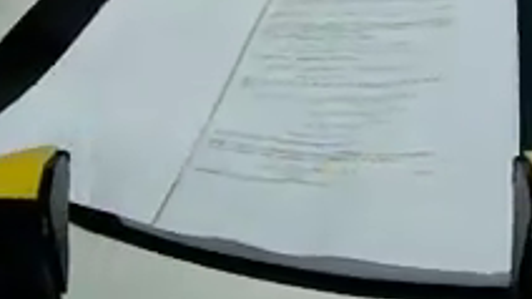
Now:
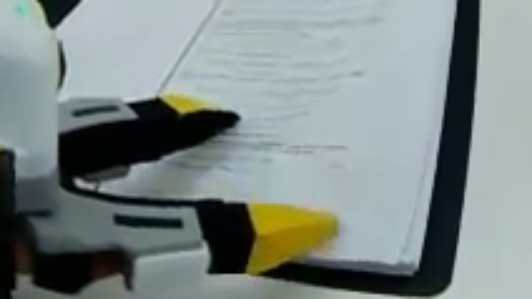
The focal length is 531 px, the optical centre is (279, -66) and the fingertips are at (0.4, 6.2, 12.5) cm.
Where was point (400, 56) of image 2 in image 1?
[471, 61]
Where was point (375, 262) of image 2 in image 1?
[466, 273]
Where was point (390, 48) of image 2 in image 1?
[460, 53]
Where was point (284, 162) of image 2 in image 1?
[366, 171]
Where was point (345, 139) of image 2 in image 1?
[428, 145]
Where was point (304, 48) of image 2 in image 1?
[370, 52]
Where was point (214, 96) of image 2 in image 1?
[279, 103]
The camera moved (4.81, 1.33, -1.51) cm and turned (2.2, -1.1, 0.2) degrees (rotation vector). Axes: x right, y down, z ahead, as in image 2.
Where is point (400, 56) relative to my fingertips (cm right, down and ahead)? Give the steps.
Match in image 1: (471, 61)
Lens distortion: too large to triangulate
Depth by eye ~ 30.8 cm
Right of the camera ~ 7.3 cm
Down from the camera ~ 7.3 cm
From the fingertips = (right, down, depth) - fingertips = (7.3, 7.3, 30.8) - (0.4, 6.2, 12.5) = (6.9, 1.1, 18.3) cm
Between the fingers? no
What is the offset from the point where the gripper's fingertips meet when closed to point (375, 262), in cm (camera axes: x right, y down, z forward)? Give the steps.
Match in image 1: (466, 273)
Lens distortion: too large to triangulate
Depth by eye ~ 19.6 cm
Right of the camera ~ 4.1 cm
Down from the camera ~ 14.2 cm
From the fingertips = (right, down, depth) - fingertips = (4.1, 14.2, 19.6) - (0.4, 6.2, 12.5) = (3.7, 8.0, 7.1) cm
Between the fingers? no
